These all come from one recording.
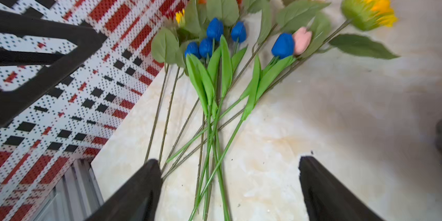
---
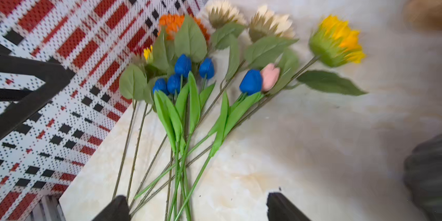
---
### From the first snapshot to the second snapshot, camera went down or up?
up

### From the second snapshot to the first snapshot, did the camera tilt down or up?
down

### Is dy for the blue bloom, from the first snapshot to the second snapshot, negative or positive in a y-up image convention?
negative

